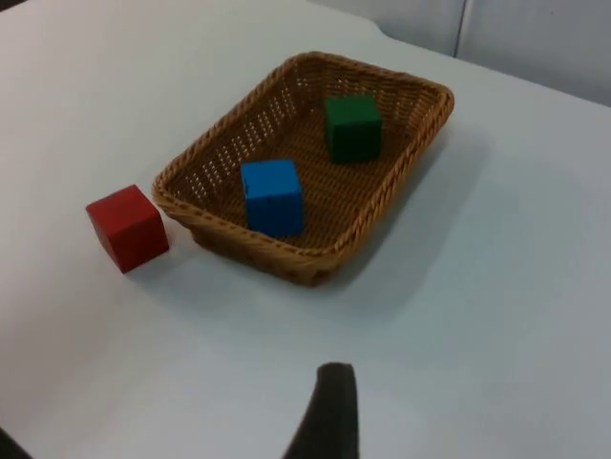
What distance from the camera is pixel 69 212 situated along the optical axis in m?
0.58

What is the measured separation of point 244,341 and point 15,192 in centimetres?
31.3

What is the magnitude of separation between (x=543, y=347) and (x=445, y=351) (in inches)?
3.03

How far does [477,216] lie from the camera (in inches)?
22.32

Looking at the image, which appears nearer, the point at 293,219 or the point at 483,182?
the point at 293,219

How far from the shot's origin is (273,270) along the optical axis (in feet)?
1.65

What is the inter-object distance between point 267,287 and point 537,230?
0.26 metres

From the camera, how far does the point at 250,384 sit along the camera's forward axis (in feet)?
1.46

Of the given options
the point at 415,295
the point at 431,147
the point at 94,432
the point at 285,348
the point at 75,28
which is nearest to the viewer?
the point at 94,432

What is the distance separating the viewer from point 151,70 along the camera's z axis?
0.77m

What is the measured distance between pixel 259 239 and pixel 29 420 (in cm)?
21.4

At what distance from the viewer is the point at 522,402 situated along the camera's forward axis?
0.43m

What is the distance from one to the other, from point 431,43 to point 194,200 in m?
0.45

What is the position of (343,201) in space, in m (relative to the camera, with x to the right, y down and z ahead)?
(0.038, -0.044, 0.570)

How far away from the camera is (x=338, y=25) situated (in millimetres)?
843

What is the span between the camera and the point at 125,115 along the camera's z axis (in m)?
0.70

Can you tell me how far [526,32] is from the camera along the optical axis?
721mm

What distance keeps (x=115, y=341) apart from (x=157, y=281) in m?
0.07

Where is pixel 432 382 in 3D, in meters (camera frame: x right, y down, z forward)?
(0.097, 0.103, 0.443)

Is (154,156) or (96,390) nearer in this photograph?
(96,390)

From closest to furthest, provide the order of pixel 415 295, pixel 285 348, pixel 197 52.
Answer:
1. pixel 285 348
2. pixel 415 295
3. pixel 197 52

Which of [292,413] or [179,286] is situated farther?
[179,286]

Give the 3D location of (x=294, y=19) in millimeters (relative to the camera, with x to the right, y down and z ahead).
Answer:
(-15, -333, 861)
